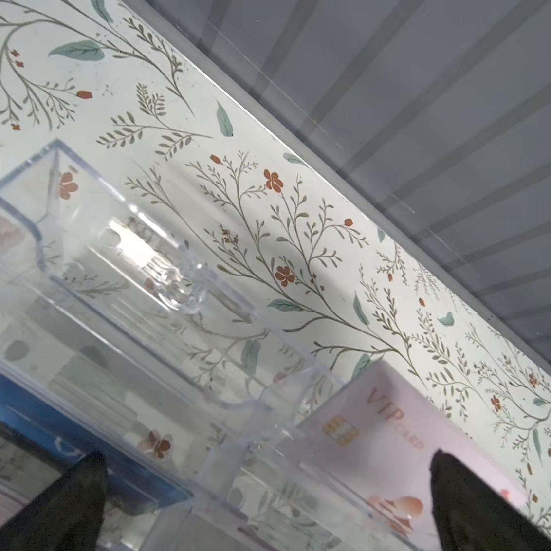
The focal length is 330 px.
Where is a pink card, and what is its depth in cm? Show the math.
Pixel: (377, 430)
Edges: (373, 508), (451, 421)
Apparent size = √((451 - 373)² + (508 - 421)²) = 117 px
Physical size ≈ 4.5 cm
Depth = focal length · physical size / apparent size = 330 · 4.5 / 117 = 12.7 cm
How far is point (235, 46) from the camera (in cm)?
28.7
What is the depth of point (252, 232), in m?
0.239
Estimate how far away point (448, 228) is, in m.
0.349
